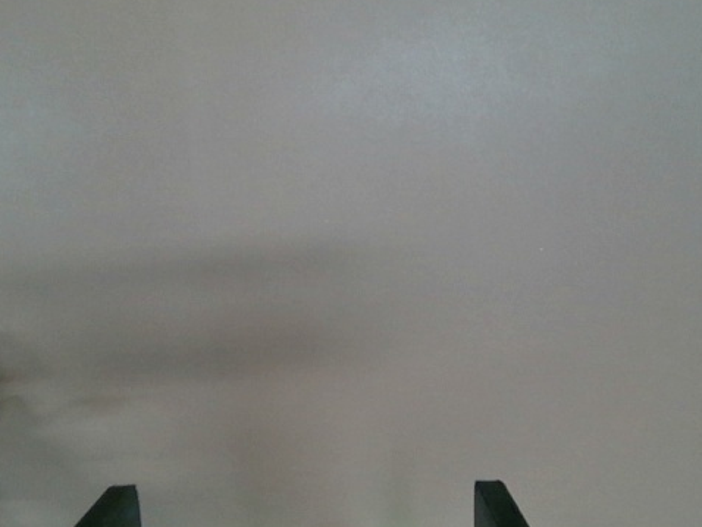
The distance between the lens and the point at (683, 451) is 66.6 cm.
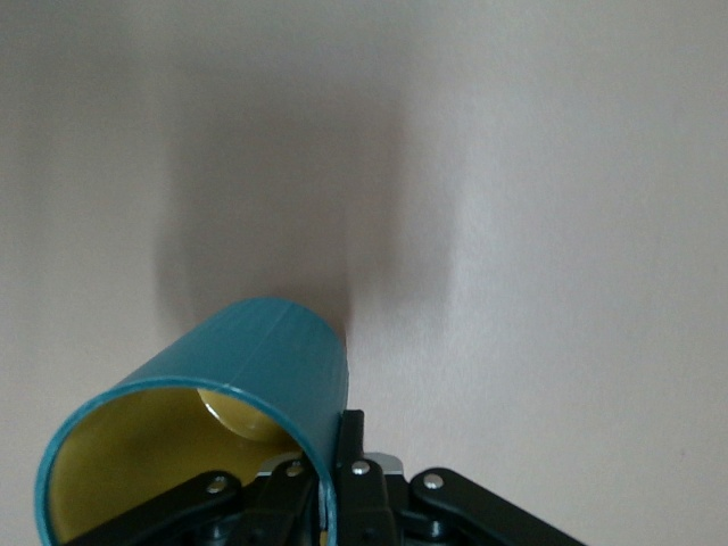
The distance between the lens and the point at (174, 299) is 21.2 cm.
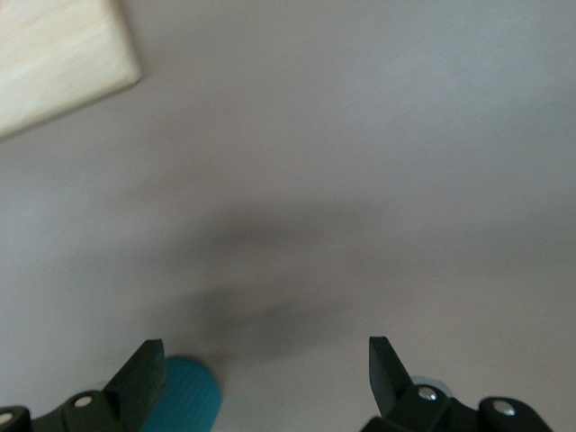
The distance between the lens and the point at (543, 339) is 25.6 cm.
